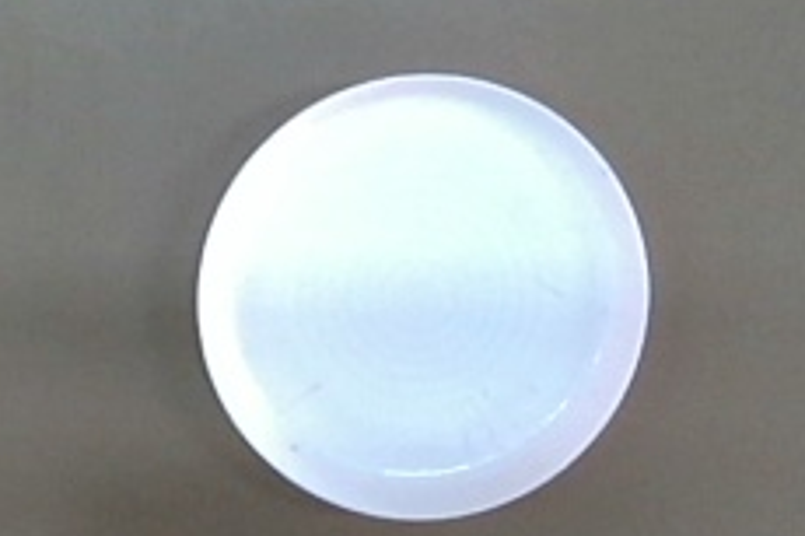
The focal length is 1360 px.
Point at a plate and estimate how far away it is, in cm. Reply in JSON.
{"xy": [425, 289], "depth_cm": 56.7}
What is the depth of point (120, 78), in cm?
55.5
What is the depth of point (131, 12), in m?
0.551
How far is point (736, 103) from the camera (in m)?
0.562
